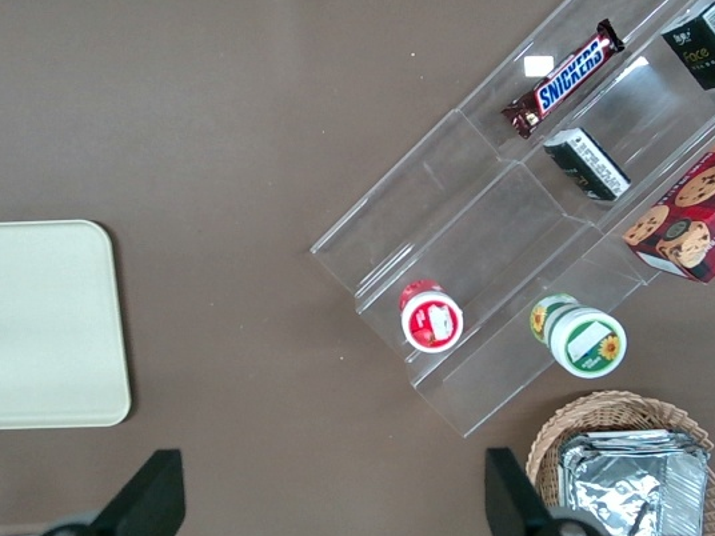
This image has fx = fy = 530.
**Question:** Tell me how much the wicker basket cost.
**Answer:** Can't tell from the photo.

**Question:** Which of the surface at x=239, y=459 and the chocolate bar located at x=564, y=79 is at the greater distance from the camera?
**Answer:** the surface at x=239, y=459

**Question:** Report the depth value at the surface at x=372, y=262. Use inches. Round it.
**Answer:** about 24 in

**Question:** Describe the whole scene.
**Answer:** A clear stepped plastic stand on a brownish-grey surface holds a candy bar, small dark boxes, a red box with cookies pictured on it, and two small round-lidded containers. A pale rounded tray lies on the left, and a wicker basket with a shiny foil-wrapped item sits at the lower right. Two dark gripper fingers show at the bottom edge.

**Question:** Measure the surface at x=372, y=262 to the chocolate bar located at x=564, y=79, straight line. Use inches. Round it.
**Answer:** about 11 in

**Question:** Say how much deeper the surface at x=584, y=432 sits than the surface at x=155, y=490. Use inches. Round it.
**Answer:** about 20 in

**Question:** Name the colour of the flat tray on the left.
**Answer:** The tray is off-white.

